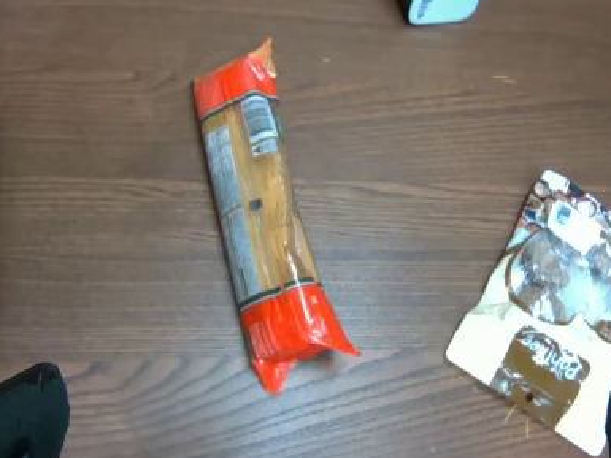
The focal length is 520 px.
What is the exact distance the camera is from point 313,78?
0.546 metres

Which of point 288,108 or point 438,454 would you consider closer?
point 438,454

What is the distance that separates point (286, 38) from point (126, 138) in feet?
0.676

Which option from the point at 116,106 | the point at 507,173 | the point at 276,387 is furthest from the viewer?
the point at 507,173

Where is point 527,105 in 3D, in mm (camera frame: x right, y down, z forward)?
(256, -143, 576)

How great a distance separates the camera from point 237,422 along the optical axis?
1.351ft

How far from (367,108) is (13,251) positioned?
0.356 meters

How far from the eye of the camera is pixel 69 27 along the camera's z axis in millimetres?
526

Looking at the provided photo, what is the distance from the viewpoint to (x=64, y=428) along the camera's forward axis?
0.100 meters

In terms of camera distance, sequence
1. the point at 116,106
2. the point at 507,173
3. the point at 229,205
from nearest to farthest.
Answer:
the point at 229,205 → the point at 116,106 → the point at 507,173

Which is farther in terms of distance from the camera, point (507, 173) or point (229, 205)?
point (507, 173)

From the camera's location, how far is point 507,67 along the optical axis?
594 mm

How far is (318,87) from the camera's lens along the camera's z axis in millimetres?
542

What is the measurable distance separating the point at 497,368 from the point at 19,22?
22.38 inches

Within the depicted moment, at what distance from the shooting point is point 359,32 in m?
0.579

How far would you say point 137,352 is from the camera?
421 millimetres

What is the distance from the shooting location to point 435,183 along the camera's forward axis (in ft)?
1.701

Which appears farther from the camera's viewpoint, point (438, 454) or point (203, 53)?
point (203, 53)

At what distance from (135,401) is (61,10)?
40.0 centimetres

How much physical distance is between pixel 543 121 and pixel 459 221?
6.98 inches

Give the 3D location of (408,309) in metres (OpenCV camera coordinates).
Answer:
(0.093, 0.073, 0.465)

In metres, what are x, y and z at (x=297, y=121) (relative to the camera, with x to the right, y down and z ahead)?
(-0.008, -0.110, 0.523)

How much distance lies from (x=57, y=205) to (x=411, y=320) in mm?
327
